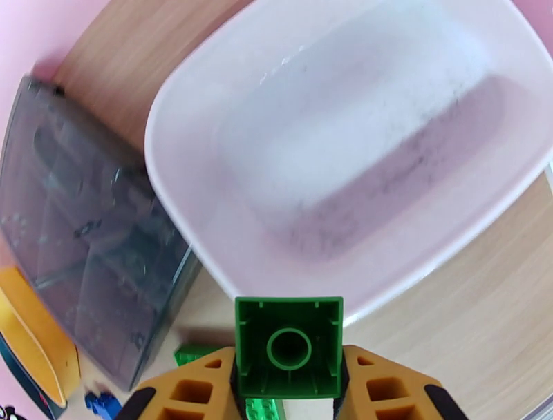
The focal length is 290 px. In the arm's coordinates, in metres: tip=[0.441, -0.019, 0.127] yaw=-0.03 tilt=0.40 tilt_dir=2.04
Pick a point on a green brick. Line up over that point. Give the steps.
Green brick: pixel (289, 338)
Going straight down, the gripper lands at: (292, 362)
Offset right in the image ~ -0.001 m
Offset up in the image ~ 0.007 m
Image right, in the arm's axes = (cos(yaw), sin(yaw)) = (cos(-0.03), sin(-0.03)) = (1.000, -0.030)
Image up, in the arm's axes = (-sin(yaw), cos(yaw)) = (0.030, 1.000)
Move = offset right * image right + offset up * image up = -0.001 * (1.000, -0.030) + 0.007 * (0.030, 1.000) = (-0.001, 0.007) m
Target = tip + move = (0.441, -0.019) + (-0.001, 0.007) = (0.440, -0.012) m
Length of the move = sqrt((-0.001)**2 + 0.007**2) = 0.007 m
Lined up already (within 0.02 m)? 0.007 < 0.02, so yes
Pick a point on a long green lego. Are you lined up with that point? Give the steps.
Long green lego: pixel (260, 409)
Going straight down, the gripper lands at: (292, 362)
Offset right in the image ~ -0.048 m
Offset up in the image ~ -0.139 m
Image right, in the arm's axes = (cos(yaw), sin(yaw)) = (cos(-0.03), sin(-0.03)) = (1.000, -0.030)
Image up, in the arm's axes = (-sin(yaw), cos(yaw)) = (0.030, 1.000)
Move = offset right * image right + offset up * image up = -0.048 * (1.000, -0.030) + (-0.139) * (0.030, 1.000) = (-0.052, -0.138) m
Target = tip + move = (0.441, -0.019) + (-0.052, -0.138) = (0.389, -0.157) m
Length of the move = sqrt((-0.052)**2 + (-0.138)**2) = 0.147 m
Lined up (within 0.02 m)? 0.147 >= 0.02, so no
